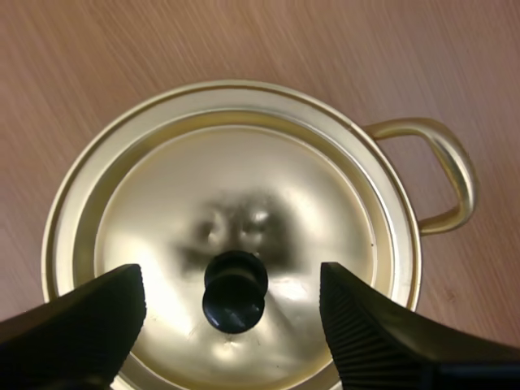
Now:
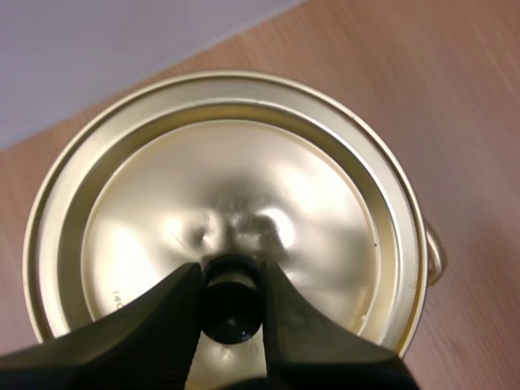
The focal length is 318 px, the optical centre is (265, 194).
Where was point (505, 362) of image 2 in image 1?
[500, 308]
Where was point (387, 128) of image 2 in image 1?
[391, 25]
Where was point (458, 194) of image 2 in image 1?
[472, 116]
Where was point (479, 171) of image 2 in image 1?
[501, 87]
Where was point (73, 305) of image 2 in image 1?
out of view
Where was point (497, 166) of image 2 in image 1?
out of view
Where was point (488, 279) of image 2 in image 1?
[495, 219]
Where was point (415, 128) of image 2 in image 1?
[428, 26]
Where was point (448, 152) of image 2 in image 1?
[466, 60]
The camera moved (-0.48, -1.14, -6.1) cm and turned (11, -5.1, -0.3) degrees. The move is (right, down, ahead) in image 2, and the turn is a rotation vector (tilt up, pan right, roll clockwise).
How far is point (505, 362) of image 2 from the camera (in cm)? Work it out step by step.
Same point in image 1: (500, 308)
Lens distortion: small
Without the rotation = (500, 308) rotated by (-11, 5.1, 0.3) degrees = (574, 398)
Disparity in x = 574 - 505 = 69 px
Pixels from centre = 574 - 265 = 309 px
Depth = (focal length * move right - pixels from centre * move ahead) / disparity = (318 * (-0.48) - 309 * (-6.1)) / 69 = (-152.64 - (-1884.9)) / 69 = 1732.26 / 69 = 25.1 cm
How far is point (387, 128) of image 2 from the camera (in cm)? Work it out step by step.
Same point in image 1: (391, 25)
Lens distortion: small
Without the rotation = (391, 25) rotated by (-11, 5.1, 0.3) degrees = (414, 93)
Disparity in y = 93 - 128 = -35 px
Pixels from centre = 93 - 194 = -101 px
Depth = (focal length * move down - pixels from centre * move ahead) / disparity = (318 * (-1.14) - (-101) * (-6.1)) / (-35) = (-362.52 - 616.1) / (-35) = -978.62 / (-35) = 28.0 cm
